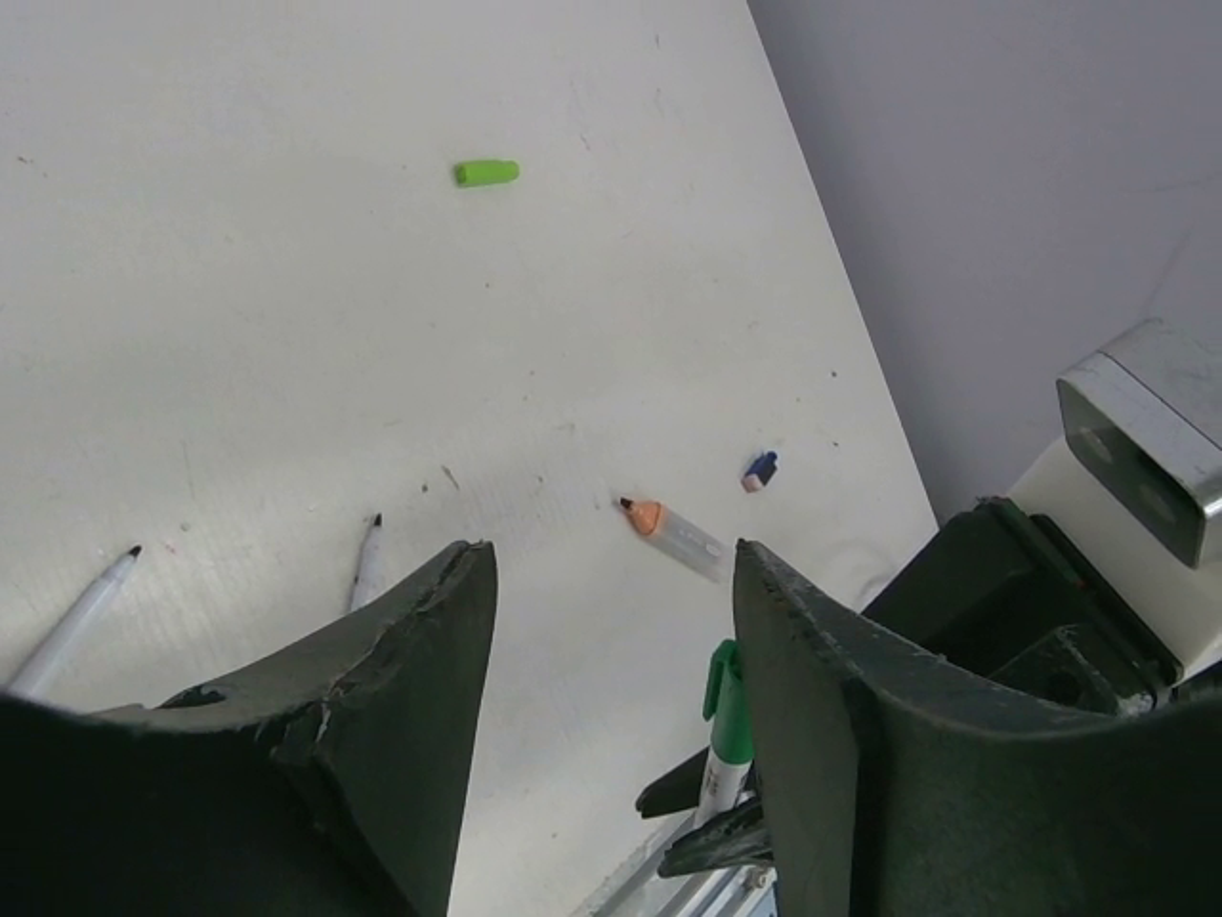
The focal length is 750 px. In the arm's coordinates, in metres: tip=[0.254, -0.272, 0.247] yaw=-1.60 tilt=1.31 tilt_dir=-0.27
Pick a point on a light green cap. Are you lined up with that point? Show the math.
Light green cap: at (472, 172)
Going straight down, the gripper lands at: (254, 642)
Offset right in the image: about 0.071 m
Offset up in the image: about 0.269 m
Image right, in the arm's axes = (cos(yaw), sin(yaw)) = (cos(-1.60), sin(-1.60)) = (-0.029, -1.000)
Image up, in the arm's axes = (-sin(yaw), cos(yaw)) = (1.000, -0.029)
Move = offset right * image right + offset up * image up = 0.071 * (-0.029, -1.000) + 0.269 * (1.000, -0.029) = (0.267, -0.079) m
New position = tip + move = (0.254, -0.272) + (0.267, -0.079) = (0.521, -0.351) m
Distance to move = sqrt(0.267^2 + (-0.079)^2) = 0.278 m
Lined up (within 0.02 m)? 0.278 >= 0.02, so no
